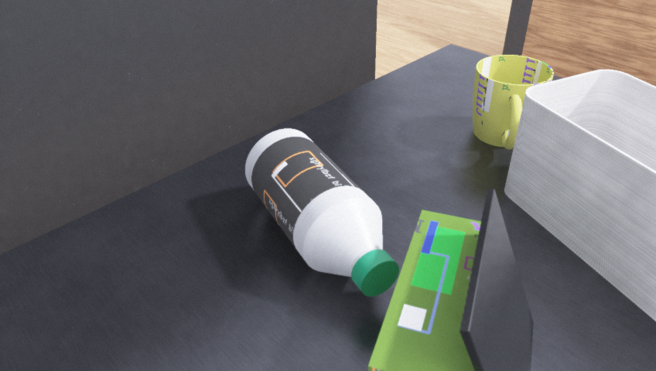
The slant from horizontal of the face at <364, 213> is 40 deg.
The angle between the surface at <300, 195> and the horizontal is 36 deg.
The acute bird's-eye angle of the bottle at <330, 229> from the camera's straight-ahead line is 27 deg.
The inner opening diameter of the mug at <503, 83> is 7.0 cm.
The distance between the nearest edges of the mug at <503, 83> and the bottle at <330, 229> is 16.2 cm.
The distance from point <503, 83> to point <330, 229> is 24.6 cm.
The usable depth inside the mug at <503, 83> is 7.0 cm.
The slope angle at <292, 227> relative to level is 76 deg.
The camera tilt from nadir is 54 deg.
